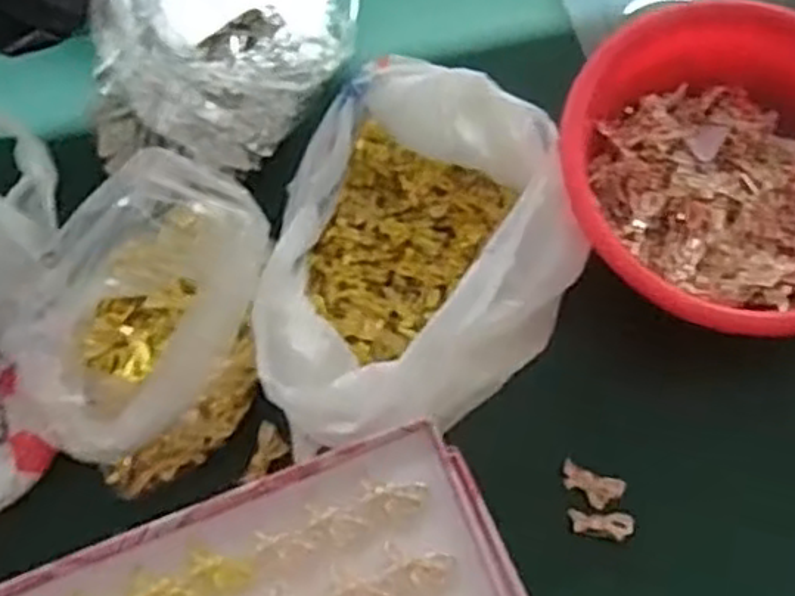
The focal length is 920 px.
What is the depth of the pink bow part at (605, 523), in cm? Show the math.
Edge pixels: (569, 523), (634, 528)
Real span ≈ 3.3 cm
Span in the image = √((634 - 569)² + (528 - 523)²) = 65 px
Distance from the camera = focal length × real span / span in the image = 920 × 3.3 / 65 = 46.7 cm
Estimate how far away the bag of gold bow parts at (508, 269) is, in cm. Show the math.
Edge pixels: (403, 56), (403, 426)
Real span ≈ 19.8 cm
Span in the image = 426 - 56 = 370 px
Distance from the camera = focal length × real span / span in the image = 920 × 19.8 / 370 = 49.2 cm
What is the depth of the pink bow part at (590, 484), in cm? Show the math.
Edge pixels: (561, 470), (623, 495)
Real span ≈ 3.4 cm
Span in the image = √((623 - 561)² + (495 - 470)²) = 67 px
Distance from the camera = focal length × real span / span in the image = 920 × 3.4 / 67 = 46.7 cm
